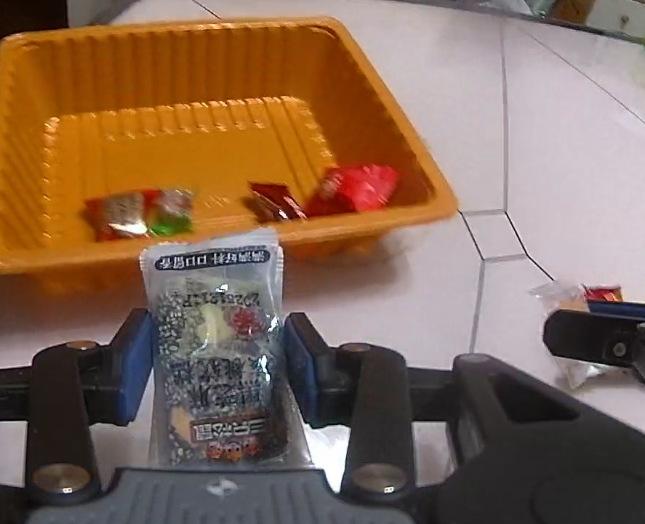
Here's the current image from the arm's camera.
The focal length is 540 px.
The camera sees pixel (232, 148) at a depth of 40.3 centimeters.
The camera sees pixel (320, 154) at a depth of 41.7 centimeters.
The camera sees pixel (477, 132) at a depth of 49.3 centimeters.
